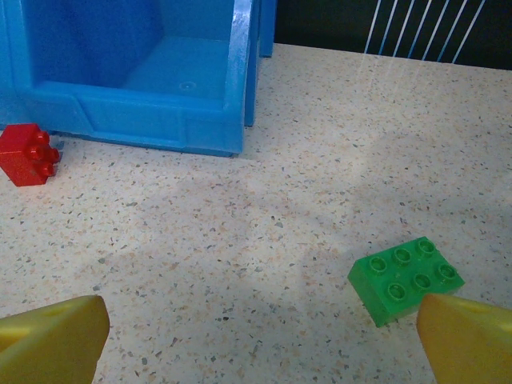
In gripper coordinates, how is the red lego at (x=27, y=155) offset from the fingertips?
1: 155 mm left, 5 mm up, 128 mm forward
2: 155 mm right, 5 mm up, 128 mm forward
Answer: 1: 155 mm left, 5 mm up, 128 mm forward
How far do the arm's fingertips sit from the green lego at (x=392, y=279)?
1: 178 mm
2: 98 mm
3: 588 mm
4: 324 mm
Answer: 2: 98 mm
